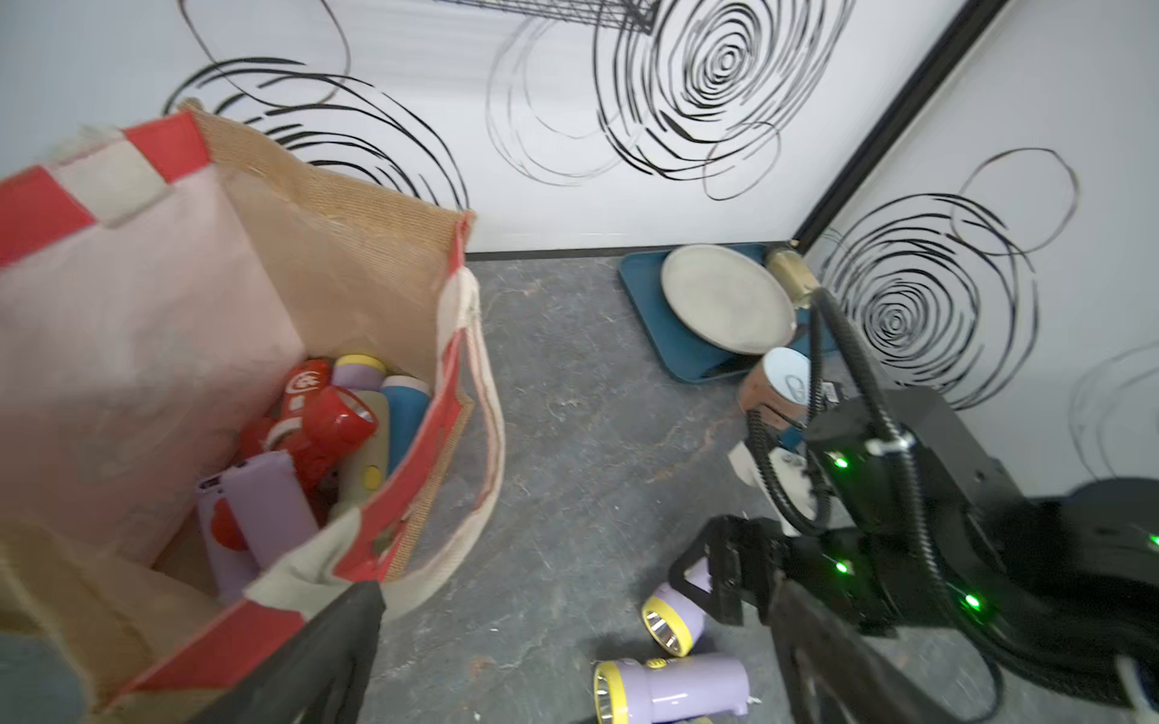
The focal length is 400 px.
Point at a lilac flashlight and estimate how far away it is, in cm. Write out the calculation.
Position in the image: (690, 687)
Opposite edges: (594, 694), (748, 684)
Apparent size = sqrt((748 - 594)^2 + (694 - 684)^2) = 154 px
Actual size: about 12.4 cm
Depth = focal length * actual size / apparent size = 400 * 12.4 / 154 = 32.2 cm
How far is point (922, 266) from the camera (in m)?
0.603
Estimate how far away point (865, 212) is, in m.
0.672
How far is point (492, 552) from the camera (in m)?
0.366
